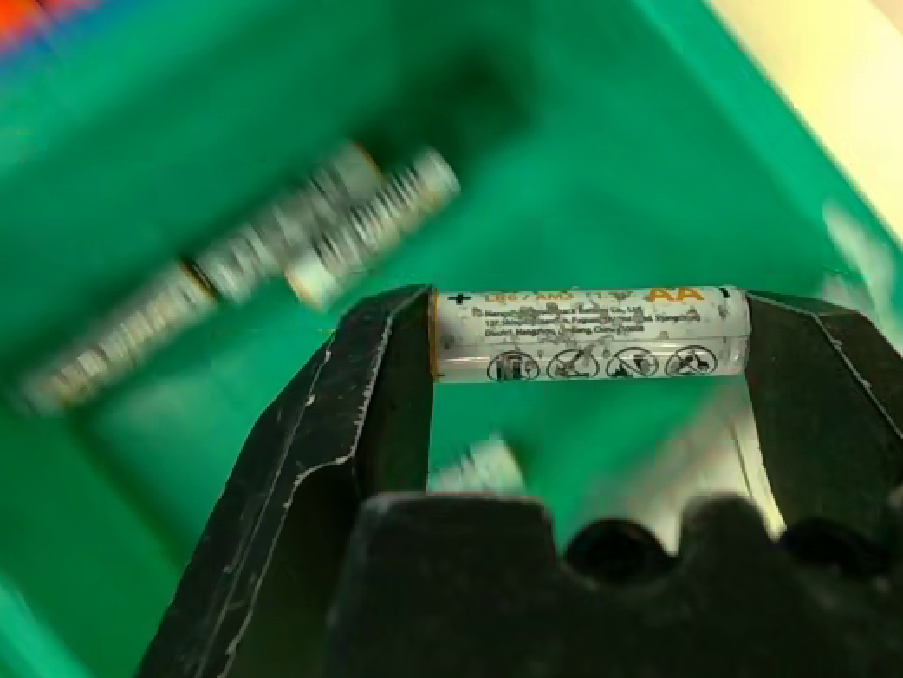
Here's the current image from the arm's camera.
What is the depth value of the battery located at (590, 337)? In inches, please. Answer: 4.0 inches
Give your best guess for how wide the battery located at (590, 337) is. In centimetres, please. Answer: 1.3 centimetres
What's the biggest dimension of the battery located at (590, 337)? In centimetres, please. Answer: 4.9 centimetres
